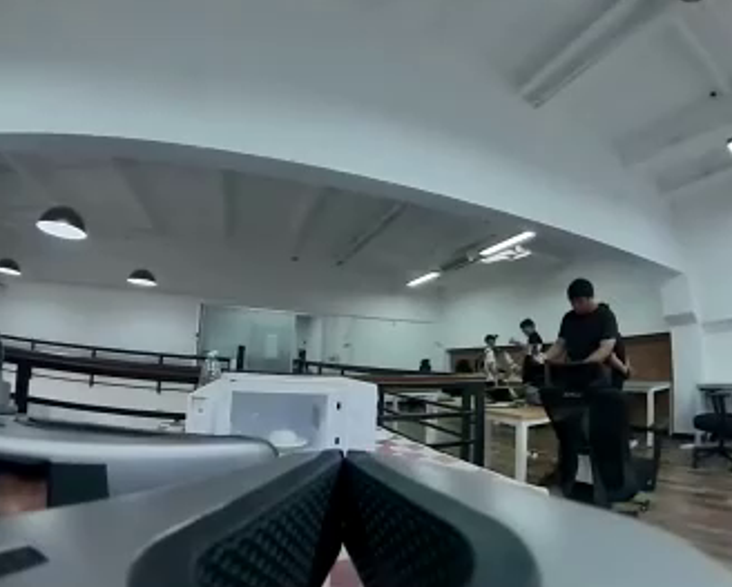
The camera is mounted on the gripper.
Distance from camera to the microwave at (282, 409): does it exceed 3 m? Yes or no? No
Distance of the point at (643, 472) from the lens, in meters? A rough figure will do. The z-distance from the camera to the point at (643, 472) is 1.4 m.
What distance is the point at (297, 30) from the camera at, in meters? A rough figure will do. The camera is separated from the point at (297, 30) by 1.9 m.
Need depth of the point at (387, 72) from the camera. (Unit: meters) A rough figure will do. The camera sees the point at (387, 72) at a depth of 2.1 m.
what depth is the point at (427, 5) at
(Unit: meters) A rough figure will do. The camera sees the point at (427, 5) at a depth of 2.0 m.
